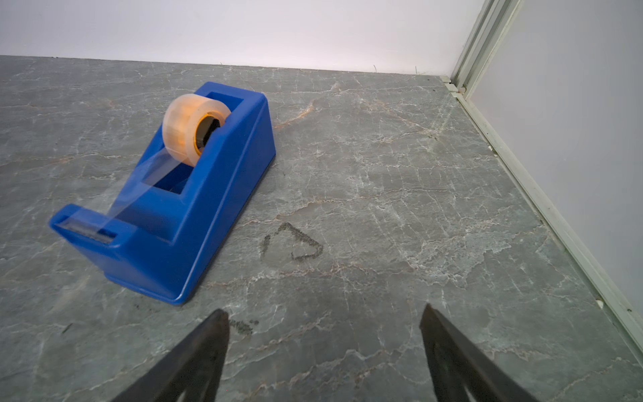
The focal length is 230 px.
### What distance separates the blue tape dispenser @ [174, 194] from the camera in cm? Roughly is fine. Format: JSON
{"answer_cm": 14}

### What's the depth to the spot at [484, 183] in cm? Roughly is fine. Format: JSON
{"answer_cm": 24}

### What's the depth of the spot at [122, 31] in this frame in cm? Roughly is fine. Format: JSON
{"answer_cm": 34}

### The spot at [341, 338] is how far from the camera in cm? Roughly is fine. Format: JSON
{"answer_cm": 15}

### farther from camera: the spot at [327, 305] than the spot at [80, 58]? Format: JSON
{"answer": false}

